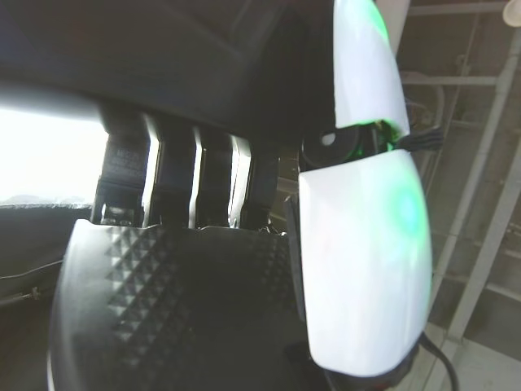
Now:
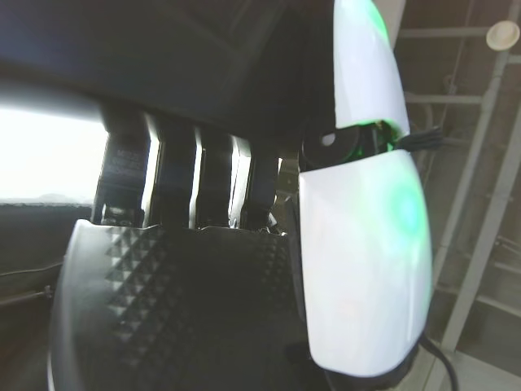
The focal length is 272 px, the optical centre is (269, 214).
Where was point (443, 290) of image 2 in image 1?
[451, 278]
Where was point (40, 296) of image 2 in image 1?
[27, 298]
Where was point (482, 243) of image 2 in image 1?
[493, 230]
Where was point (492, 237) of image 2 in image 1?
[504, 225]
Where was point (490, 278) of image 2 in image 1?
[500, 266]
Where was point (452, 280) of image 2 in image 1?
[461, 268]
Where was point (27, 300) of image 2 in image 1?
[16, 303]
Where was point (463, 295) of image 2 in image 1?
[472, 283]
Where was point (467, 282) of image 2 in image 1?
[477, 270]
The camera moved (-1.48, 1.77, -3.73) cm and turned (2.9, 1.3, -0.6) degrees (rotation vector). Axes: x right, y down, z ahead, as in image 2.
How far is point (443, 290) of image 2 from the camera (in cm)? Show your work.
Same point in image 1: (451, 278)
Lens distortion: small
Corrected for the turn = (451, 278) rotated by (-2.9, -1.3, 0.6) degrees = (444, 294)
Disparity in y = 294 - 290 = 4 px, too small to triangulate
Estimated depth ≈ 227.6 cm
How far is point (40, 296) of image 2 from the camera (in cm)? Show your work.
Same point in image 1: (27, 298)
Lens distortion: too large to triangulate
Estimated depth ≈ 49.5 cm
